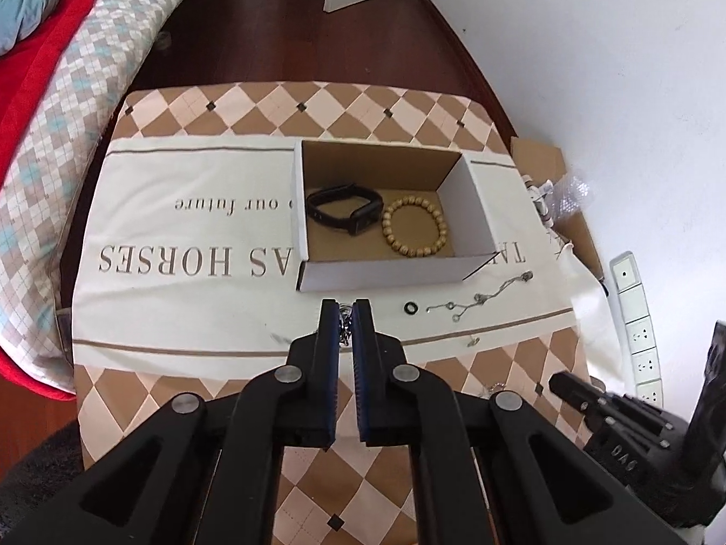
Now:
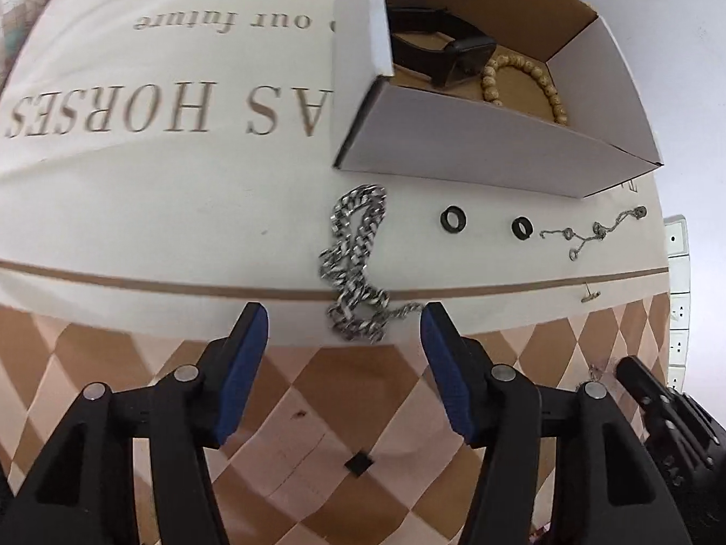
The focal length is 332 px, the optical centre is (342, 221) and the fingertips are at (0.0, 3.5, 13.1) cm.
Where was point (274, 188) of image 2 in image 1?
[268, 303]
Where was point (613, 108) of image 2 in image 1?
[472, 220]
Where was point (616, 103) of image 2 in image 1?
[473, 217]
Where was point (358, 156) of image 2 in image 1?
[307, 286]
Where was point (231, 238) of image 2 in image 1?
[249, 328]
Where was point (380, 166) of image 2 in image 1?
[320, 288]
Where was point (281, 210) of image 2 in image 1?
[272, 313]
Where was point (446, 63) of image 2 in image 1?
[352, 224]
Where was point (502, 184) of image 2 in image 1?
[398, 285]
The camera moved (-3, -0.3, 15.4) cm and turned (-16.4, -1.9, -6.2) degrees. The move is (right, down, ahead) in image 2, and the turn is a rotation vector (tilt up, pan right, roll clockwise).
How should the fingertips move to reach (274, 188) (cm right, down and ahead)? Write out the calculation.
In image 1: (268, 303)
Lens distortion: too large to triangulate
Estimated depth ~ 14.7 cm
Right of the camera = (x - centre x) * depth / focal length = (274 - 342) * 14.7 / 332 = -3.0 cm
Down from the camera = (y - centre y) * depth / focal length = (188 - 221) * 14.7 / 332 = -1.5 cm
From the fingertips = (right, down, depth) - fingertips = (-3.0, -1.5, 14.7) - (0.0, 3.5, 13.1) = (-3.0, -5.0, 1.6) cm
Between the fingers? no
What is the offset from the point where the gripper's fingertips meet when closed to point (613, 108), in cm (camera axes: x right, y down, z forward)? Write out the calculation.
In image 1: (472, 220)
Lens distortion: too large to triangulate
Estimated depth ~ 15.3 cm
Right of the camera ~ 17.7 cm
Down from the camera ~ -7.4 cm
From the fingertips = (right, down, depth) - fingertips = (17.7, -7.4, 15.3) - (0.0, 3.5, 13.1) = (17.7, -10.9, 2.2) cm
Between the fingers? no
